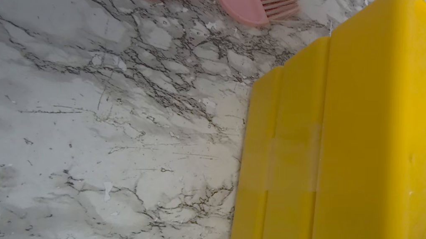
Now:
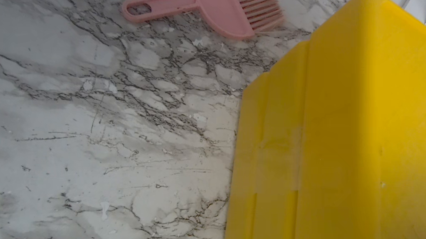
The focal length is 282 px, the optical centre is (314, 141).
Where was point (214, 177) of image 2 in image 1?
[220, 165]
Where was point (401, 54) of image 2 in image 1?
out of view
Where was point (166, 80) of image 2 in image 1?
[177, 61]
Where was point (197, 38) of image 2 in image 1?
[210, 21]
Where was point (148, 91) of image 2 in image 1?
[158, 72]
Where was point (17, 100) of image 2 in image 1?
[23, 70]
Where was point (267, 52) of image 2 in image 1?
[280, 42]
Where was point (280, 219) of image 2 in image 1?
[293, 211]
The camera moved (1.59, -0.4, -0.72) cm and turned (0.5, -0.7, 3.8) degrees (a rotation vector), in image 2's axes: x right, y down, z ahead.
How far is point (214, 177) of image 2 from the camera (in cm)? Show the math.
In image 1: (220, 165)
Lens distortion: small
Corrected for the turn = (220, 165) rotated by (-0.5, 0.7, -3.8) degrees = (226, 173)
Parallax in x = 226 - 214 = 12 px
Pixels from centre = 226 - 314 = -88 px
Depth = (focal length * move right - pixels from centre * move ahead) / parallax = (282 * 1.59 - (-88) * (-0.72)) / 12 = (448.38 - 63.36) / 12 = 385.02 / 12 = 32.1 cm
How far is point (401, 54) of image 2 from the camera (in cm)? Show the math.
In image 1: out of view, so can't triangulate
Depth by eye ~ 18.9 cm
